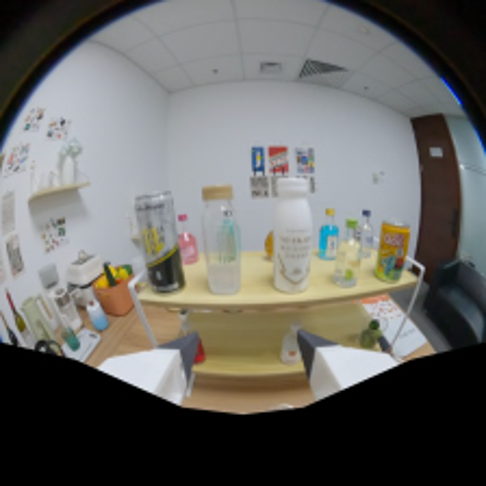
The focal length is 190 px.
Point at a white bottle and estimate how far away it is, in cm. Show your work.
Position in the image: (291, 235)
Opposite edges: (274, 234), (311, 234)
Size in pixels = 311 − 274 = 37 px
Actual size ≈ 4.6 cm
Depth = focal length × actual size ÷ size in pixels = 190 × 4.6 ÷ 37 = 23.6 cm
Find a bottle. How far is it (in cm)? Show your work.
Position in the image: (291, 250)
Opposite edges: (274, 235), (311, 235)
Size in pixels = 311 − 274 = 37 px
Actual size ≈ 4.6 cm
Depth = focal length × actual size ÷ size in pixels = 190 × 4.6 ÷ 37 = 23.6 cm
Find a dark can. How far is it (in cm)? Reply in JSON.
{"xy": [159, 244], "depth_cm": 23.1}
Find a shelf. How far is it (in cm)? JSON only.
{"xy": [272, 296], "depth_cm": 24.5}
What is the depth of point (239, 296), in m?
0.252
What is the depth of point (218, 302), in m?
0.238
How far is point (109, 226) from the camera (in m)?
1.050
